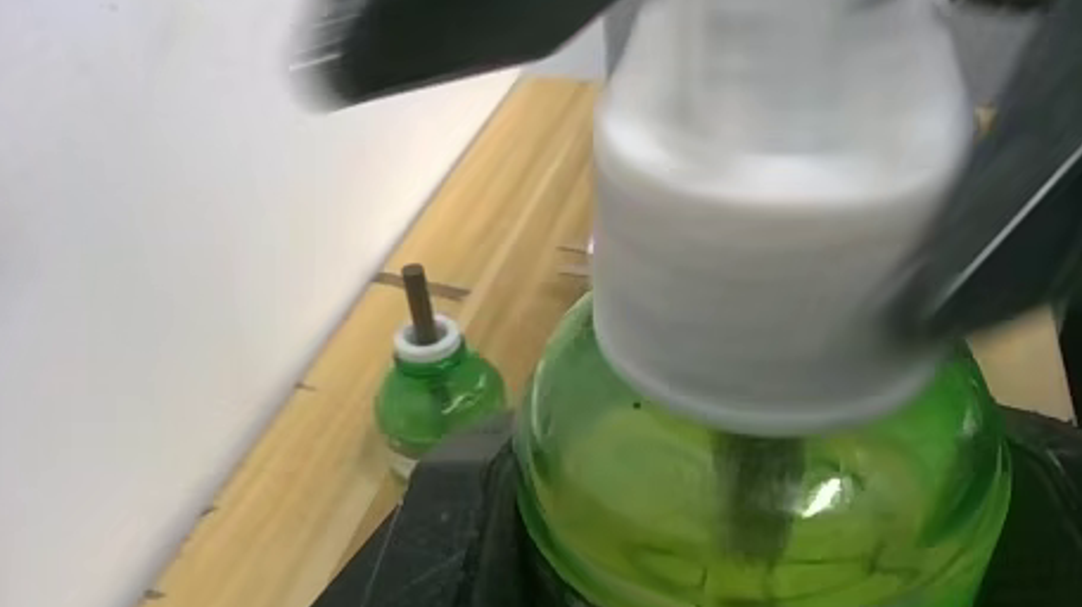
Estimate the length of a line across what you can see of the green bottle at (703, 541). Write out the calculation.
Physical size ≈ 3.6 cm
Edges: (523, 516), (981, 582)
Size in pixels = √((981 - 523)² + (582 - 516)²) = 463 px
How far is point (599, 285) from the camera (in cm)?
6.6
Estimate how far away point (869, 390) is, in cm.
6.1
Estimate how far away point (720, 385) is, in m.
0.061
